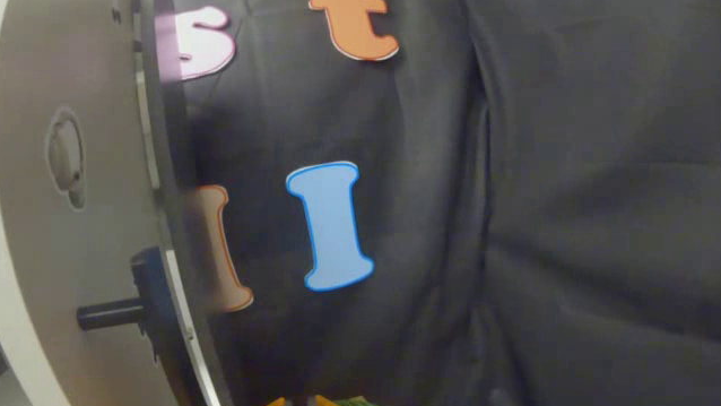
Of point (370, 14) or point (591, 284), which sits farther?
point (370, 14)

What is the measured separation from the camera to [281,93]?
77.4cm

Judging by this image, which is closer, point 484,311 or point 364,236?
point 364,236

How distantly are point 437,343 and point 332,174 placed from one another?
2.004 feet

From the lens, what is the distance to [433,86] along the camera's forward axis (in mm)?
899

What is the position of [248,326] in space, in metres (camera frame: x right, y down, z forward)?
(-0.245, 0.310, 0.733)

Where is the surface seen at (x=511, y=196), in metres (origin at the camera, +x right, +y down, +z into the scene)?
(0.397, -0.031, 0.895)

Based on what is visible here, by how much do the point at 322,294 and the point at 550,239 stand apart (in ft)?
1.867

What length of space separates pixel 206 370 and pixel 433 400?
959 mm

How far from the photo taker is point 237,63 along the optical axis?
0.744 metres

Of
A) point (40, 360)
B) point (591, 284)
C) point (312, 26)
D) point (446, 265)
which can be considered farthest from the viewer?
point (446, 265)

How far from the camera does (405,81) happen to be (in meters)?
0.892

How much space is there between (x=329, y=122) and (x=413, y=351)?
2.306 ft

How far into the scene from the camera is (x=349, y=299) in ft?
2.707

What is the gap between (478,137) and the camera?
940mm

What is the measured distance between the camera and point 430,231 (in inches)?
34.65

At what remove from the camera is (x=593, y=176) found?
26.38 inches

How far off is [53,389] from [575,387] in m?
0.984

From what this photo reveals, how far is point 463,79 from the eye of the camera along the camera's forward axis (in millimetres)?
904

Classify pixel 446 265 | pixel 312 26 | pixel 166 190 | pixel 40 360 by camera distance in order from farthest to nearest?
pixel 446 265 → pixel 312 26 → pixel 166 190 → pixel 40 360

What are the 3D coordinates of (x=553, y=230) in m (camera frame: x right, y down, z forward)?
(0.465, 0.055, 0.780)

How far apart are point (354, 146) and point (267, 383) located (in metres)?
0.675

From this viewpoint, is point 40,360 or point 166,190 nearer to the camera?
point 40,360
